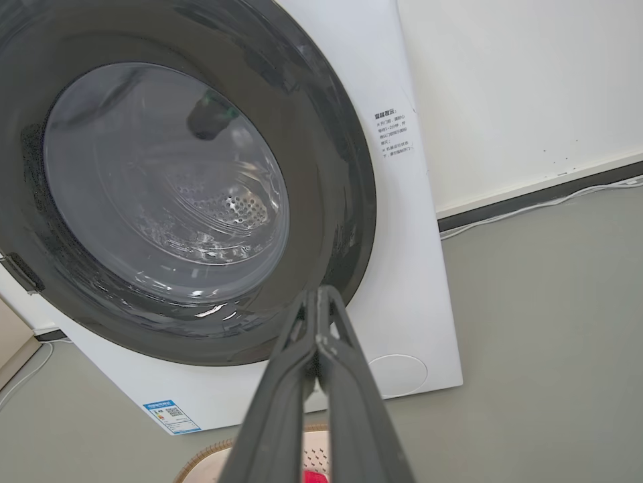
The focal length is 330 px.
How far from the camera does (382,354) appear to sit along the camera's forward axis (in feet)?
1.640

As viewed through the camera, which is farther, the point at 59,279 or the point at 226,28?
the point at 59,279

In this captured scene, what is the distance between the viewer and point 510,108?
0.689 m

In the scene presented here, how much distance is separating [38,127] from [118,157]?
82 mm

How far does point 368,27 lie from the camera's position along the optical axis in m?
0.290

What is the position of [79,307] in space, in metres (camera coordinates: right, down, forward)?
(-0.337, 0.092, 0.437)

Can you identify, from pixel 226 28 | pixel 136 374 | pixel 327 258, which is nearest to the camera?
pixel 226 28

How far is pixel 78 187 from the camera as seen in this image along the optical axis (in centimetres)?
39.2

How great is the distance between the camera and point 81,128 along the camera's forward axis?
0.351 m

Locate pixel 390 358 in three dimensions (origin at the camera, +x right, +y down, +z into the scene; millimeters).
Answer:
(105, 180, 504)

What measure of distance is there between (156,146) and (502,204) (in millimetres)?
763

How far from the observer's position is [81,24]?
0.268 m

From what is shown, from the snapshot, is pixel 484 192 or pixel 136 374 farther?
pixel 484 192

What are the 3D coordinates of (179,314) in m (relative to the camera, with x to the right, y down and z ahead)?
(-0.201, 0.105, 0.456)

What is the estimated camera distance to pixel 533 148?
73.5 centimetres

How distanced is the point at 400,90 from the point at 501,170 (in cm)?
56.2

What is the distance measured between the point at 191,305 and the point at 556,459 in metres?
0.537

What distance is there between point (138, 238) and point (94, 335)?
19.1 centimetres

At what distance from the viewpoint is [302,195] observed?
34.7 cm

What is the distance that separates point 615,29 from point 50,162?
3.211 feet

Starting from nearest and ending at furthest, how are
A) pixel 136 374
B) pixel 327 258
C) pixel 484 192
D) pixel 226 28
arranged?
pixel 226 28
pixel 327 258
pixel 136 374
pixel 484 192

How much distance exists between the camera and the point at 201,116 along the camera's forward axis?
0.345 meters
